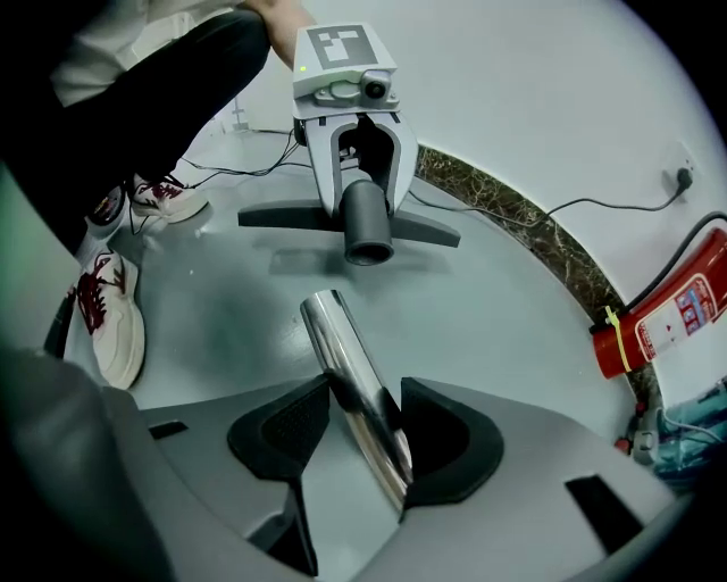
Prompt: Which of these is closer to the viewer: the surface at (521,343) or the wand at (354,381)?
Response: Looks like the wand at (354,381).

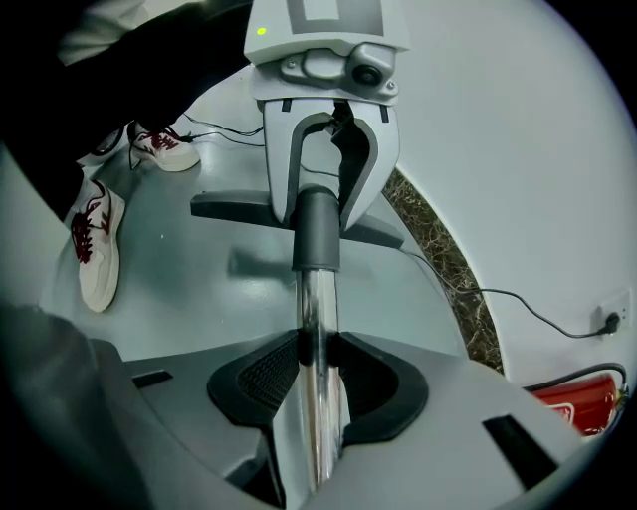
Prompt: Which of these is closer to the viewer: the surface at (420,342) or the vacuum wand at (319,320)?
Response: Looks like the vacuum wand at (319,320).

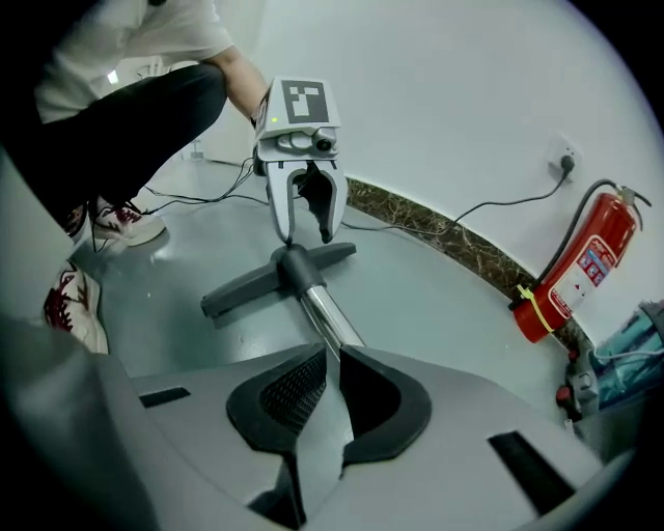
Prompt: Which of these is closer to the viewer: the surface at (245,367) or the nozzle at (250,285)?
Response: Looks like the surface at (245,367).

